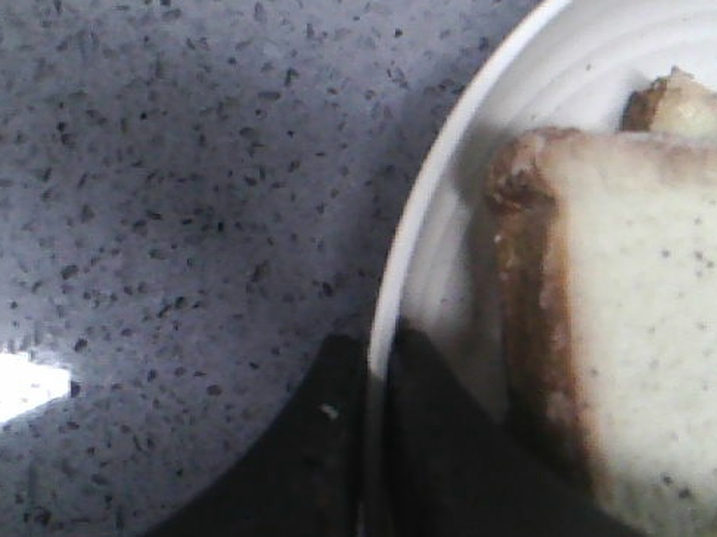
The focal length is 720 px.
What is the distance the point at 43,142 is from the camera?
0.123 meters

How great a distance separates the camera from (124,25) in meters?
0.126

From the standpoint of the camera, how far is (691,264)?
0.107 meters

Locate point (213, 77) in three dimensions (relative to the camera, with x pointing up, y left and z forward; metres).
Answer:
(0.035, 0.027, 0.130)

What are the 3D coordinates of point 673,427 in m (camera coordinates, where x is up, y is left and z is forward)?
(-0.023, -0.046, 0.108)

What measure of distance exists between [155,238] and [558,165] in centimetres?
6.9

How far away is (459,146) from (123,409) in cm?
7.3

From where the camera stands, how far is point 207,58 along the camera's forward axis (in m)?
0.130

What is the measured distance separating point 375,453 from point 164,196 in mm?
57

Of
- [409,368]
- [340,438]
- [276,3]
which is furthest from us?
[276,3]

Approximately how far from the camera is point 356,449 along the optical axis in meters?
0.103

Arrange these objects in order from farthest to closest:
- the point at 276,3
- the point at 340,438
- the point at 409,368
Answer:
1. the point at 276,3
2. the point at 409,368
3. the point at 340,438

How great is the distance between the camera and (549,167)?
0.106 meters

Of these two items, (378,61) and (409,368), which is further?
(378,61)

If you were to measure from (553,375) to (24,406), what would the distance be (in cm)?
8.5

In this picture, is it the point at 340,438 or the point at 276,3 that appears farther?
the point at 276,3

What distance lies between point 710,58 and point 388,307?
9.3cm

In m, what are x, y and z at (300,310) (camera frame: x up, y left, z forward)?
(-0.008, 0.011, 0.134)

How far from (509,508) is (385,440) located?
1.61 inches

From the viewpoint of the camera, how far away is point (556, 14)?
0.399 feet

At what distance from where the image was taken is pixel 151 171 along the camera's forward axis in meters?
0.127

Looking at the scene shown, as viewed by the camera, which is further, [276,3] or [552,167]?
[276,3]

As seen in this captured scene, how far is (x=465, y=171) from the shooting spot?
0.132 meters
